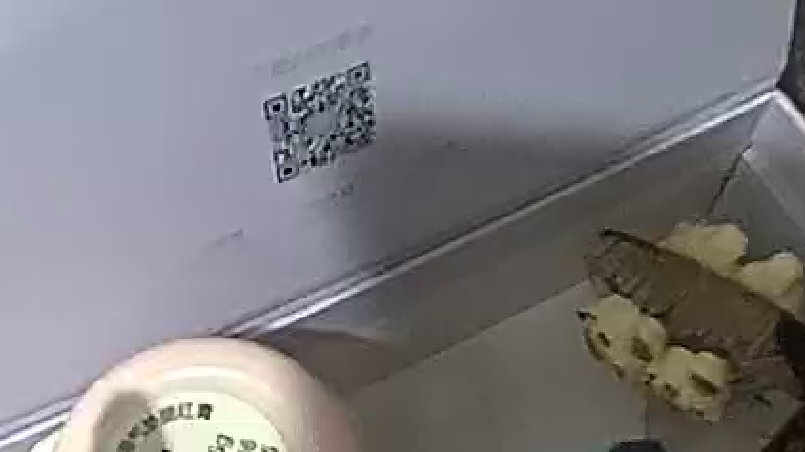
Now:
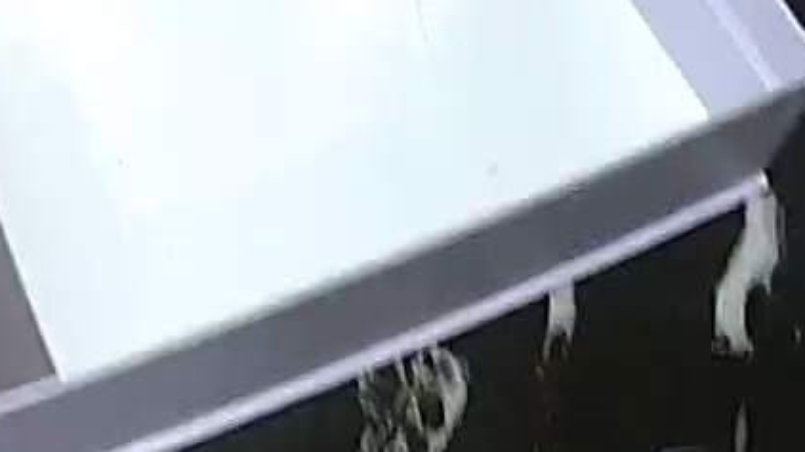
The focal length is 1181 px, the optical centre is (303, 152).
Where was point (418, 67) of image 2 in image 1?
out of view
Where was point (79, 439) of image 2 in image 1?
out of view
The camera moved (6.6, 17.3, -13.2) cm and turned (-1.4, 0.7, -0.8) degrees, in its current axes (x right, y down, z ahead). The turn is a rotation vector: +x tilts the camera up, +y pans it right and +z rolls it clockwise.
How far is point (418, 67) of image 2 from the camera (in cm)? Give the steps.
In image 1: out of view, so can't triangulate
Depth by eye ≈ 34.7 cm
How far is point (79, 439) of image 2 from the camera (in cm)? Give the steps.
In image 1: out of view, so can't triangulate
Depth by eye ≈ 26.2 cm
